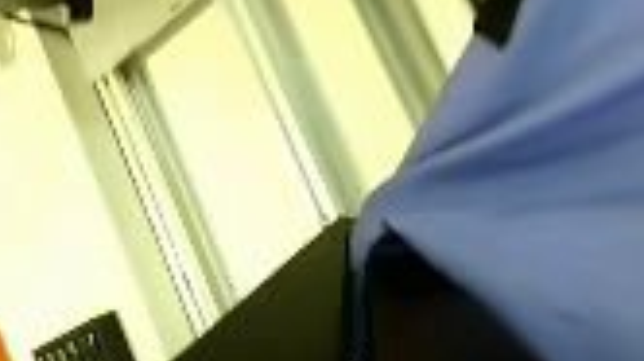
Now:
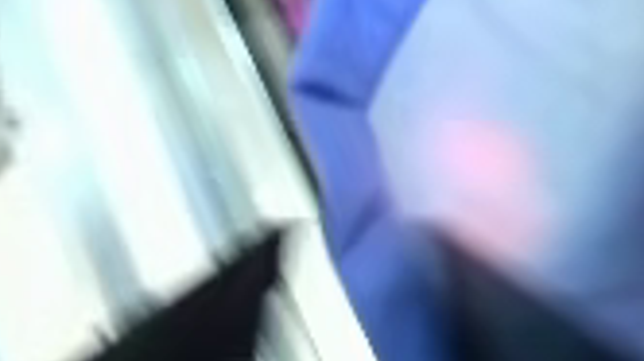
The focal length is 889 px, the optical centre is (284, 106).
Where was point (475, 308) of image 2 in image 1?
on the gripper
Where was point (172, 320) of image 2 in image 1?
on the gripper
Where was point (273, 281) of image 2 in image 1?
on the gripper
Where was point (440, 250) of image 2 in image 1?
on the gripper
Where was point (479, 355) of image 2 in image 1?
on the gripper
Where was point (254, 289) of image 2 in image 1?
on the gripper
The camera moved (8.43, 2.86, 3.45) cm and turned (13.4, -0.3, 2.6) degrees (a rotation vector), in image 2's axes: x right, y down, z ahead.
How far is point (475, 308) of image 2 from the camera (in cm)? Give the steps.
Match in image 1: it moves with the camera, so can't triangulate
Estimated depth: about 12.4 cm
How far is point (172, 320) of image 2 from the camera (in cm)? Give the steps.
Match in image 1: it moves with the camera, so can't triangulate
Estimated depth: about 11.9 cm
